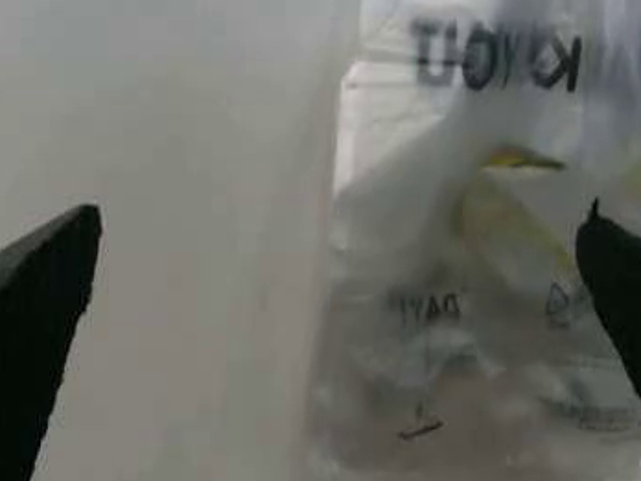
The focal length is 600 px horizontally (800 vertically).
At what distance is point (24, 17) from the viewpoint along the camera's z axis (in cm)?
39.0

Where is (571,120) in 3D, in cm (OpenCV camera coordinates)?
(17.7, -6.4, 43.2)

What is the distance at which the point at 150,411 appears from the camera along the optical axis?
19.32 inches

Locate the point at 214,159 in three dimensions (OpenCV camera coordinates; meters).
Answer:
(-0.078, -0.045, 0.438)

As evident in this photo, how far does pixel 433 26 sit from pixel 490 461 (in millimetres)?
255

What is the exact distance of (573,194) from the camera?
44.2cm

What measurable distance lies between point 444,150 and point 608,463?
0.233 metres

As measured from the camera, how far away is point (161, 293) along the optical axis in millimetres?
462

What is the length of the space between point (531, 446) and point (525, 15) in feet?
0.803

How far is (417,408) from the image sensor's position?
1.479ft

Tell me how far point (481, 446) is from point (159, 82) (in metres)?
0.319

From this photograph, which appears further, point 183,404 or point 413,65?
point 183,404

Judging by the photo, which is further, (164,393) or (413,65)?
(164,393)

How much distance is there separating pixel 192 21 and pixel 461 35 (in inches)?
7.19

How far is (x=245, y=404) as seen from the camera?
19.74 inches

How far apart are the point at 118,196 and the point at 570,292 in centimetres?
33.9

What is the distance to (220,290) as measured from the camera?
0.469 metres

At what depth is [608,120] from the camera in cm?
42.9

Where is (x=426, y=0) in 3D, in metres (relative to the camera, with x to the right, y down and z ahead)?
(0.070, -0.119, 0.398)

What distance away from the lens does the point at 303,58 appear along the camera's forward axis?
42.5 cm
